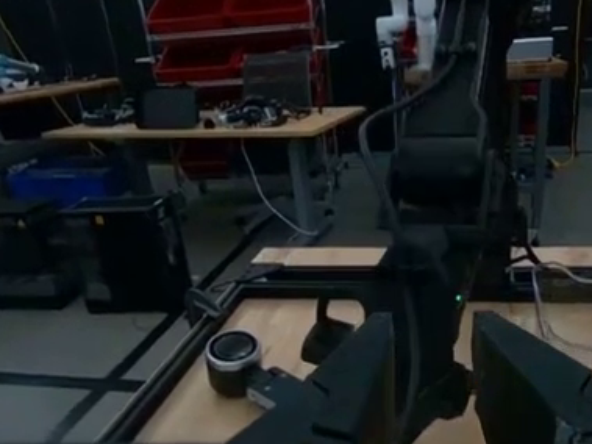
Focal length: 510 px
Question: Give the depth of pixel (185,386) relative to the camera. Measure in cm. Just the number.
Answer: 59.5

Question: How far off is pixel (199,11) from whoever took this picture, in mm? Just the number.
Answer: 3731

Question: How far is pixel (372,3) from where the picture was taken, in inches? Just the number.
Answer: 136.3

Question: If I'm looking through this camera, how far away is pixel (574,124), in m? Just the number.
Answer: 3.933

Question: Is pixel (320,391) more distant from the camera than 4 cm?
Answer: Yep.

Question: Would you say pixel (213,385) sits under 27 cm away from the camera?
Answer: Nope.

